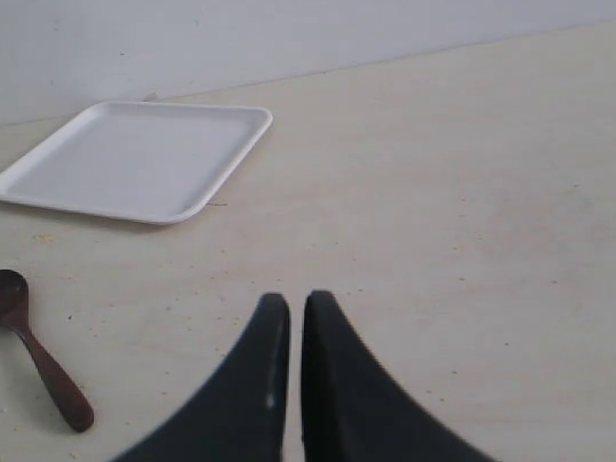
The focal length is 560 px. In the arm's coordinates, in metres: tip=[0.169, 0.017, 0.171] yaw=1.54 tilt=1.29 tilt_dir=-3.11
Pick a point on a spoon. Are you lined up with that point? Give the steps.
Spoon: pixel (0, 292)
Where the gripper would land if lowered vertically: below the image
Offset right in the image ≈ -0.268 m
Offset up in the image ≈ 0.222 m
Image right, in the arm's axes = (cos(yaw), sin(yaw)) = (cos(1.54), sin(1.54)) = (0.031, 1.000)
Image up, in the arm's axes = (-sin(yaw), cos(yaw)) = (-1.000, 0.031)
Move = offset right · image right + offset up · image up = -0.268 · (0.031, 1.000) + 0.222 · (-1.000, 0.031) = (-0.230, -0.261) m
New position = tip + move = (0.169, 0.017) + (-0.230, -0.261) = (-0.061, -0.244) m
Distance to move = √((-0.230)² + (-0.261)²) = 0.348 m
Lined up (within 0.02 m)? 0.348 ≥ 0.02, so no
